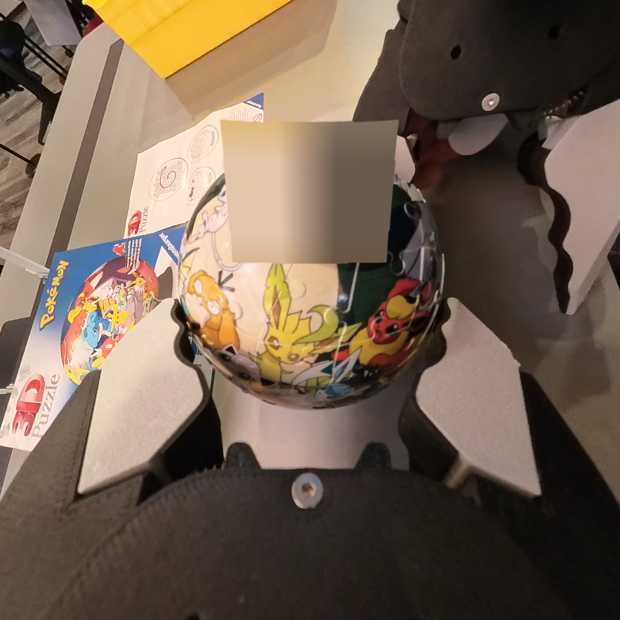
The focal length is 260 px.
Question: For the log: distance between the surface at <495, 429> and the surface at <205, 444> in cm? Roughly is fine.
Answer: 7

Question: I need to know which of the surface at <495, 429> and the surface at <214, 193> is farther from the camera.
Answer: surface at <214, 193>

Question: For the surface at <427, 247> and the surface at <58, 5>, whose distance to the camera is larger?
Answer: surface at <58, 5>

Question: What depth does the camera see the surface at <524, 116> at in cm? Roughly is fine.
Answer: 11

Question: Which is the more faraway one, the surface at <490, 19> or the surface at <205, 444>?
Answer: surface at <490, 19>

